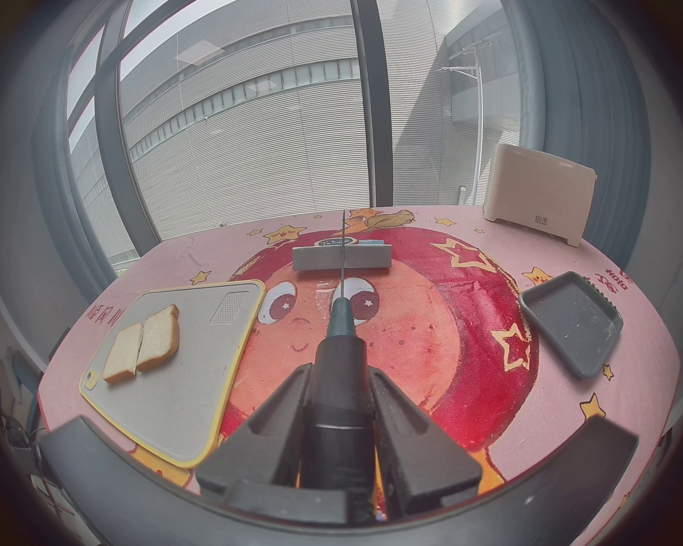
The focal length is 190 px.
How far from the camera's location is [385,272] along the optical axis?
0.212 metres

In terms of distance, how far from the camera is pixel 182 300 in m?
0.198

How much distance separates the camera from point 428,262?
21.9cm

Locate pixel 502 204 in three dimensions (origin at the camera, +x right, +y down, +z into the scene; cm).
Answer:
(31.5, -13.4, 28.3)

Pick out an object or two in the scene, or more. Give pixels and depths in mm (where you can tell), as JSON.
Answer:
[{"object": "dark plate", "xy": [570, 321]}, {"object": "knife handle", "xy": [340, 369], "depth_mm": 65}, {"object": "bread halves", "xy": [147, 343]}]

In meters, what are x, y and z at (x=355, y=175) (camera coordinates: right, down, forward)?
(0.061, -0.423, 0.751)

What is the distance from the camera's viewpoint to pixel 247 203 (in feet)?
2.733

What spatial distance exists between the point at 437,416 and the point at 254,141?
3.196ft

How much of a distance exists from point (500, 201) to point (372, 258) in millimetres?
313

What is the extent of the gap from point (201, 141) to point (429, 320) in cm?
110.2

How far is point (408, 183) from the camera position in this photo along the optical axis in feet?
2.395

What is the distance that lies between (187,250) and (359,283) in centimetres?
40.3

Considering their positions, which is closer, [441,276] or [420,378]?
[420,378]

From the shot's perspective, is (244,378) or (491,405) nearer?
(491,405)

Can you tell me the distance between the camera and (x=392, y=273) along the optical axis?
210 mm

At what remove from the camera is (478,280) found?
181mm

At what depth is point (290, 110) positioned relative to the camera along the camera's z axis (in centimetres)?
58.9

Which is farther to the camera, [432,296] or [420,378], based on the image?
[432,296]
